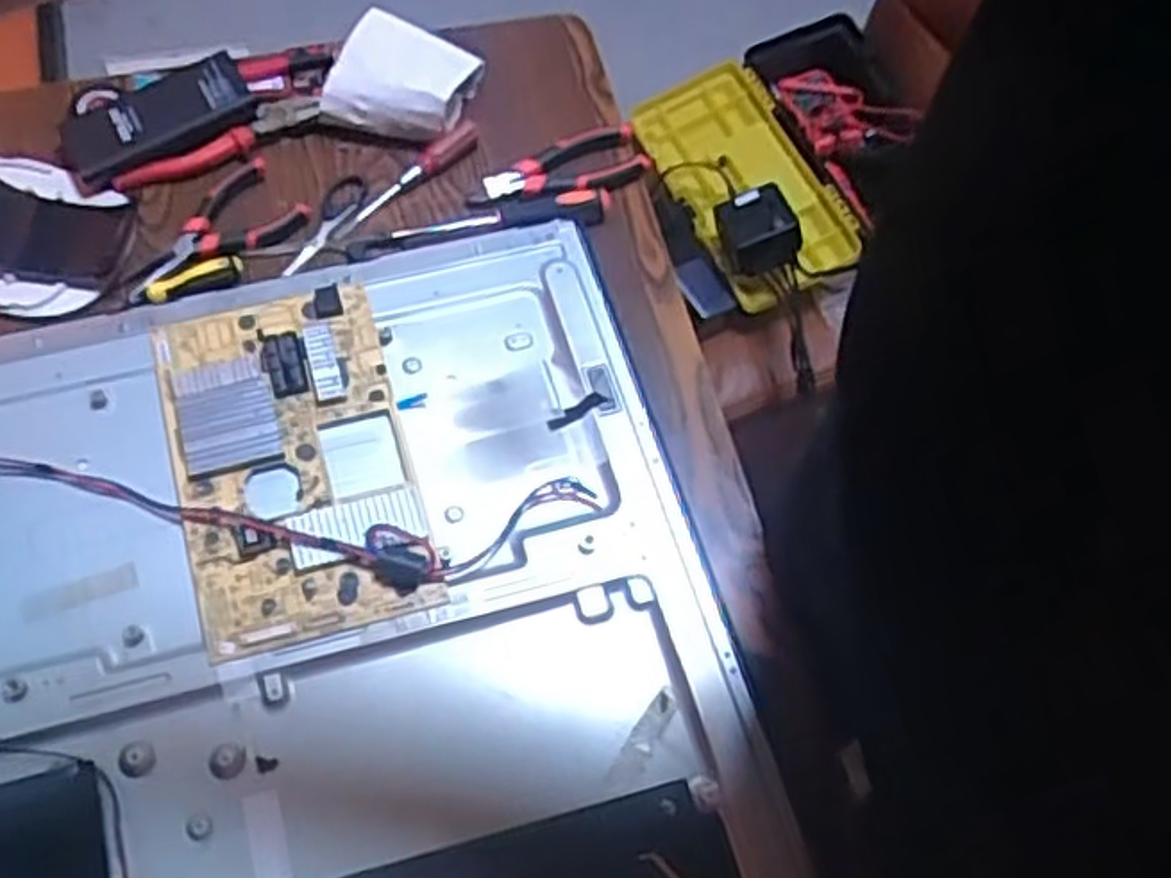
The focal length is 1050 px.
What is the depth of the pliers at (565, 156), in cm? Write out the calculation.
Opposite edges: (470, 202), (650, 157)
Actual size across the view: about 15.4 cm
Size in pixels = sqrt((650 - 470)^2 + (202 - 157)^2) = 186 px
Depth = focal length * actual size / size in pixels = 1050 * 15.4 / 186 = 86.9 cm
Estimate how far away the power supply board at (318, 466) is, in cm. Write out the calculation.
Opposite edges: (246, 304), (331, 635)
Actual size across the view: about 24.9 cm
Size in pixels = sqrt((331 - 246)^2 + (635 - 304)^2) = 342 px
Depth = focal length * actual size / size in pixels = 1050 * 24.9 / 342 = 76.4 cm
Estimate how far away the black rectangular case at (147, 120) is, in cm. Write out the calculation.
Opposite edges: (63, 163), (247, 84)
Actual size across the view: about 16.7 cm
Size in pixels = sqrt((247 - 63)^2 + (163 - 84)^2) = 200 px
Depth = focal length * actual size / size in pixels = 1050 * 16.7 / 200 = 87.7 cm
